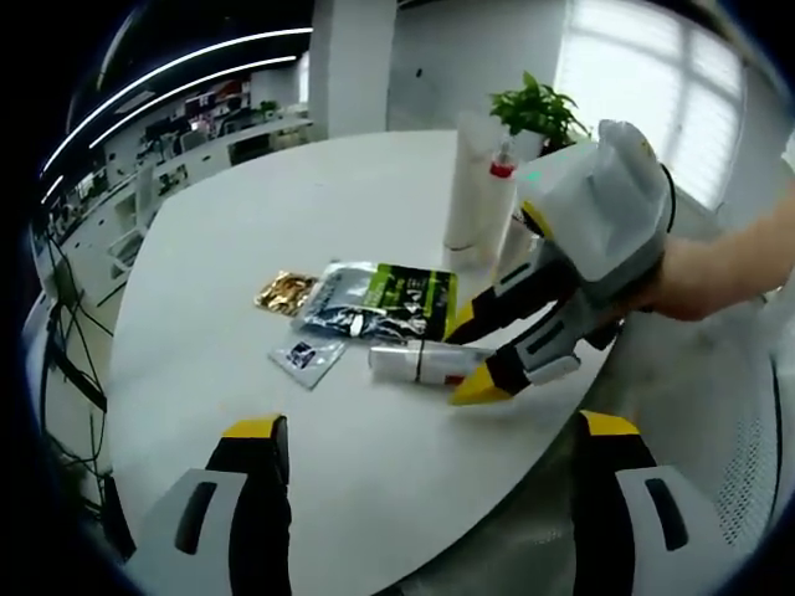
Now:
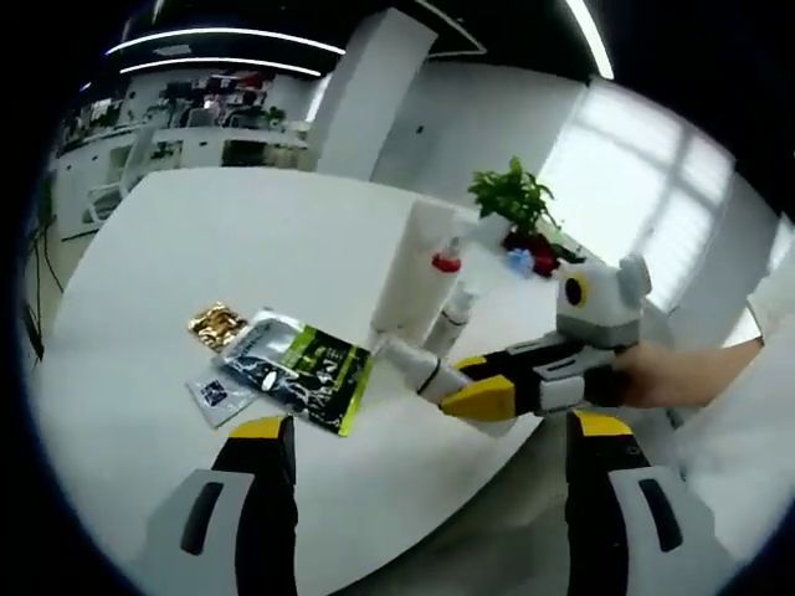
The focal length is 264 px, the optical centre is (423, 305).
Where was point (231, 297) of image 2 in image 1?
[290, 263]
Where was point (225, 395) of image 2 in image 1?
[313, 353]
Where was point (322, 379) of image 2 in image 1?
[411, 309]
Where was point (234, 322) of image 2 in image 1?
[303, 283]
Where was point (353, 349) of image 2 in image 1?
[433, 274]
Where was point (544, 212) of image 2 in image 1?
[572, 121]
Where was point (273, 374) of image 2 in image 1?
[360, 317]
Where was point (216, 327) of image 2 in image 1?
[286, 293]
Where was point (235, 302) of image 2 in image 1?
[295, 267]
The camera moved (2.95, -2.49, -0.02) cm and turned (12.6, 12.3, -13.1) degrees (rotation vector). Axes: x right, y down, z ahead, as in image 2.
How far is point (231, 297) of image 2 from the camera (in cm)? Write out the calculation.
In image 1: (290, 263)
Lens distortion: too large to triangulate
Depth by eye ≈ 28.0 cm
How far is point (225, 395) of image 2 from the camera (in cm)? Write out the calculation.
In image 1: (313, 353)
Lens distortion: too large to triangulate
Depth by eye ≈ 18.4 cm
